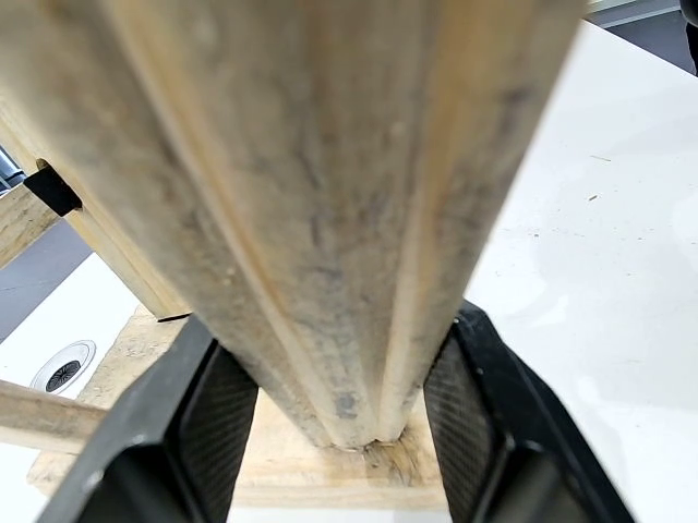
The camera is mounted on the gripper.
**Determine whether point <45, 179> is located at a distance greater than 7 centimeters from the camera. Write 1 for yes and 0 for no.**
1

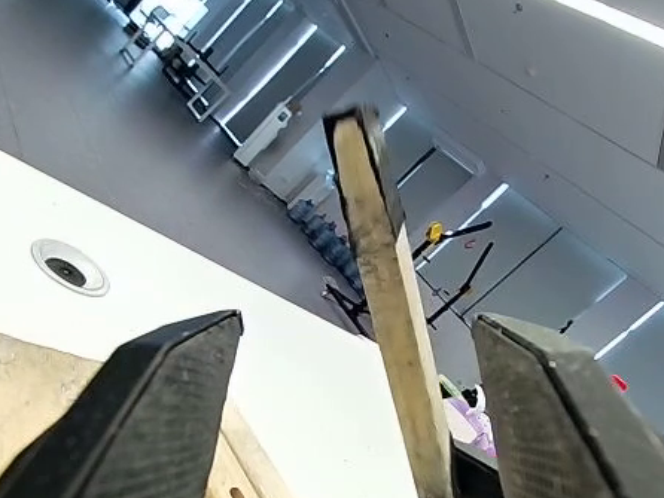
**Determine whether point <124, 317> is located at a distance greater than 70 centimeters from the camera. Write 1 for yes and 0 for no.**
0

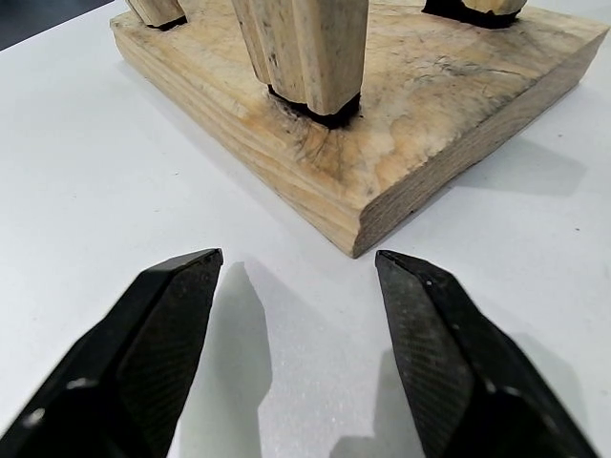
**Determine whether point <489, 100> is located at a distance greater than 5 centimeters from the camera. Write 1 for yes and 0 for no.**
1

